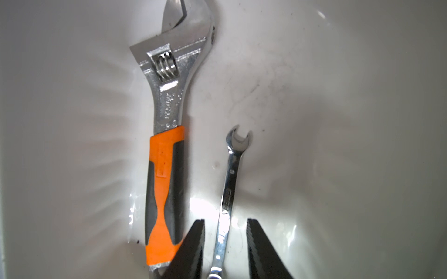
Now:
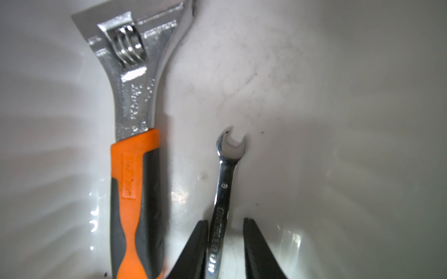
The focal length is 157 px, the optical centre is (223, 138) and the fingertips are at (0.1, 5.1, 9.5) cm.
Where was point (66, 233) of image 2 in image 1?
[112, 204]
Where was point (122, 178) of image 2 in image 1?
[157, 162]
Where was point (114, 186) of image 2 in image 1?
[151, 167]
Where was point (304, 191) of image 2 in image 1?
[296, 178]
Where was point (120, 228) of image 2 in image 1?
[154, 200]
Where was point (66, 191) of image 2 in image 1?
[115, 171]
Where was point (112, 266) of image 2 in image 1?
[145, 230]
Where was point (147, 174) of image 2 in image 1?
[175, 159]
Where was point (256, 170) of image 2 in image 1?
[257, 160]
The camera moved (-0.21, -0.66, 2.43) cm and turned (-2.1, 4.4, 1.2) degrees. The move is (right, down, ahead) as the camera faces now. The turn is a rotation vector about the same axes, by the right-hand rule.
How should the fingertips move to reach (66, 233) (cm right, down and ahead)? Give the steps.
In image 1: (112, 204)
Lens distortion: small
With the camera's turn undone = (112, 204) rotated by (2.1, -4.4, -1.2) degrees = (96, 204)
Shift in x = 96 - 66 = 30 px
Pixels from centre = 96 - 223 = -127 px
Depth = (focal length * move right - pixels from centre * move ahead) / shift = (157 * (-0.21) - (-127) * 2.43) / 30 = (-32.97 - (-308.61)) / 30 = 275.64 / 30 = 9.2 cm
Right of the camera: about -9.3 cm
Down from the camera: about 5.2 cm
Offset = (right, down, depth) - fingertips = (-9.3, 5.2, 9.2) - (0.1, 5.1, 9.5) = (-9.4, 0.1, -0.3) cm
Would closing now pinch that exact spot? no
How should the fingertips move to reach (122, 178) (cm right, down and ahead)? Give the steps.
In image 1: (157, 162)
Lens distortion: small
With the camera's turn undone = (157, 162) rotated by (2.1, -4.4, -1.2) degrees = (143, 158)
Shift in x = 143 - 122 = 21 px
Pixels from centre = 143 - 223 = -80 px
Depth = (focal length * move right - pixels from centre * move ahead) / shift = (157 * (-0.21) - (-80) * 2.43) / 21 = (-32.97 - (-194.4)) / 21 = 161.43 / 21 = 7.7 cm
Right of the camera: about -4.9 cm
Down from the camera: about 1.8 cm
Offset = (right, down, depth) - fingertips = (-4.9, 1.8, 7.7) - (0.1, 5.1, 9.5) = (-5.0, -3.3, -1.8) cm
Would closing now pinch that exact spot? no
